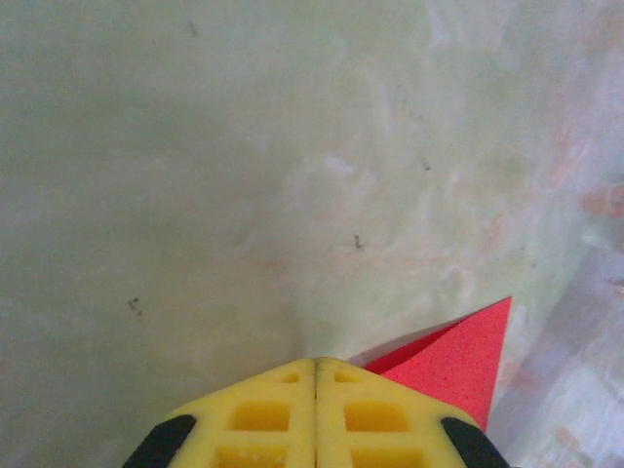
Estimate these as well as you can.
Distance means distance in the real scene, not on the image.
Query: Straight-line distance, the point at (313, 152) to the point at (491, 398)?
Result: About 15.2 centimeters
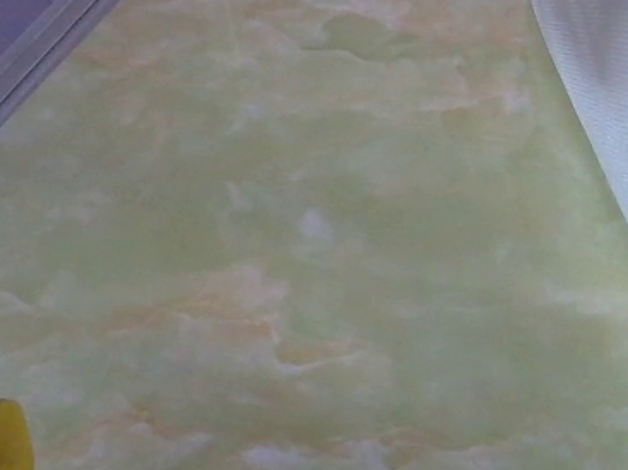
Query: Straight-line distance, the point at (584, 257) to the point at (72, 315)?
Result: About 14.9 centimeters
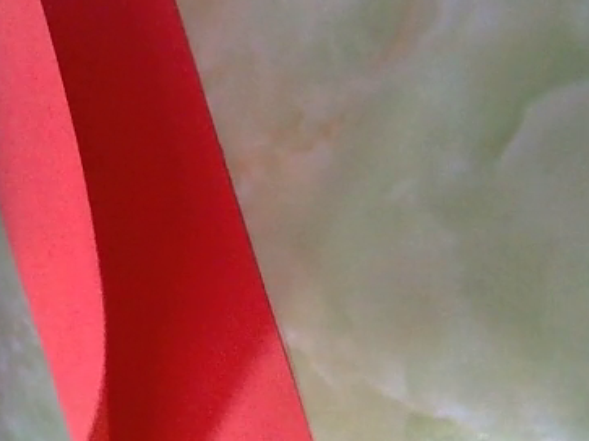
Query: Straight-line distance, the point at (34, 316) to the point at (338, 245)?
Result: About 12.5 centimeters
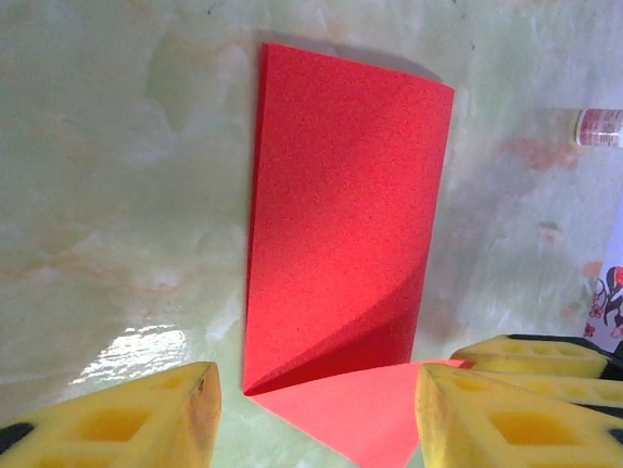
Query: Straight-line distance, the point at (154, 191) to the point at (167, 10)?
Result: About 4.0 centimeters
